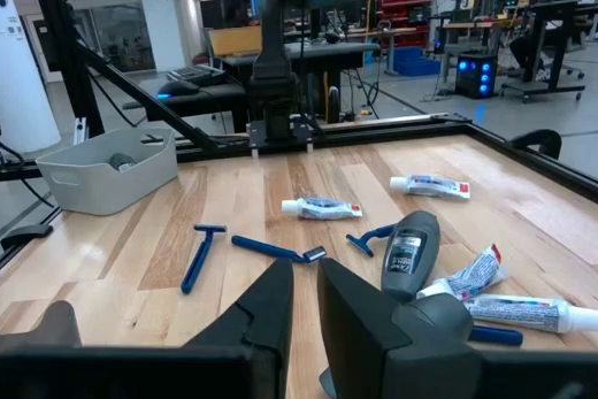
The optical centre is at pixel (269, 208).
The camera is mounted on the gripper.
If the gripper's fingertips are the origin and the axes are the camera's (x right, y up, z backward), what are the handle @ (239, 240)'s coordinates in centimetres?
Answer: [-4.6, -1.9, -33.0]
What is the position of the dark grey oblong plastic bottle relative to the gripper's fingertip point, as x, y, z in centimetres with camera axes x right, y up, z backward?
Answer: [11.9, -1.5, -22.8]
